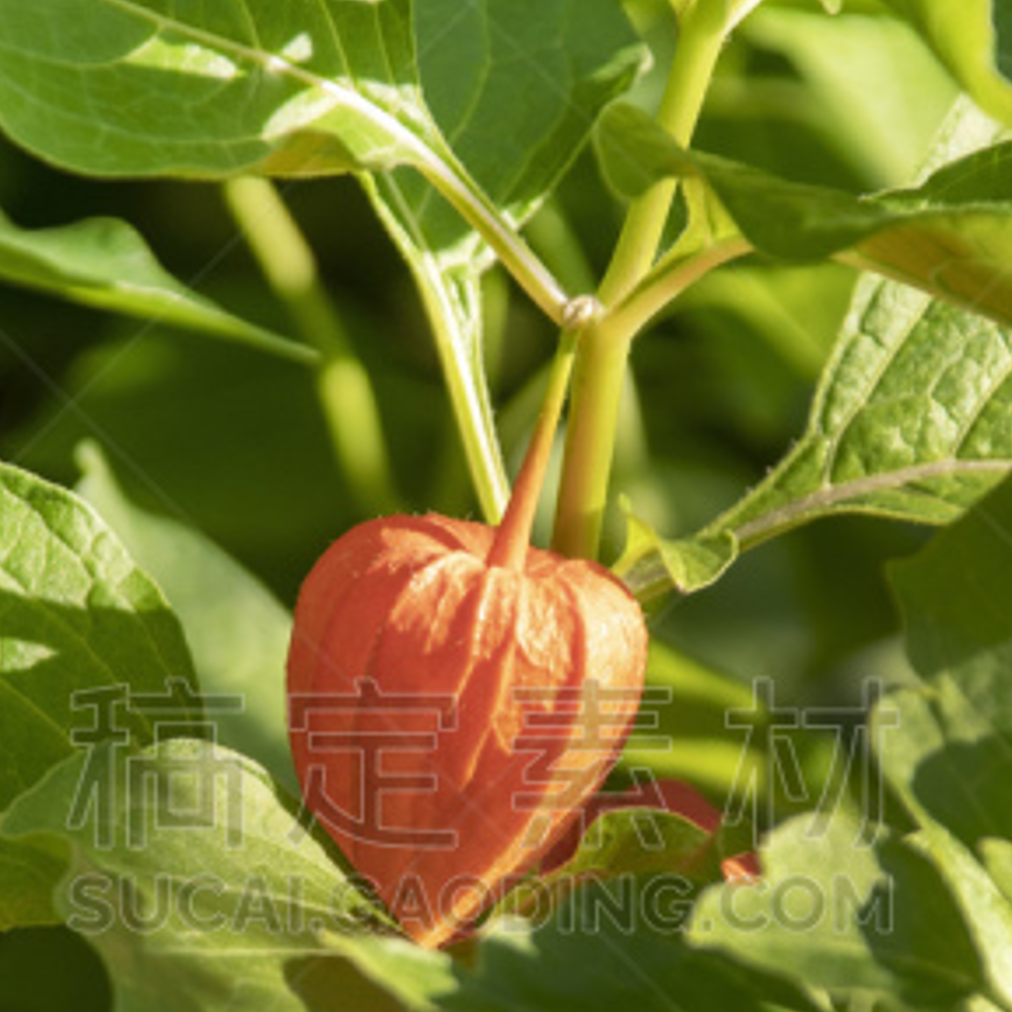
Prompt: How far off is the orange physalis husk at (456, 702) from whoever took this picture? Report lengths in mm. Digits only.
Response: 431

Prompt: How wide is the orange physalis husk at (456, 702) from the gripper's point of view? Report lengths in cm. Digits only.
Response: 3.9

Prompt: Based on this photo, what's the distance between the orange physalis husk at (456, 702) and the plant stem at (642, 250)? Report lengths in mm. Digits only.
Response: 62

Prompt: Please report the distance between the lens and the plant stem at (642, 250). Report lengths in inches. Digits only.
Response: 17.9

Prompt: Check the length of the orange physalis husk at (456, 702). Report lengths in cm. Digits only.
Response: 5.7

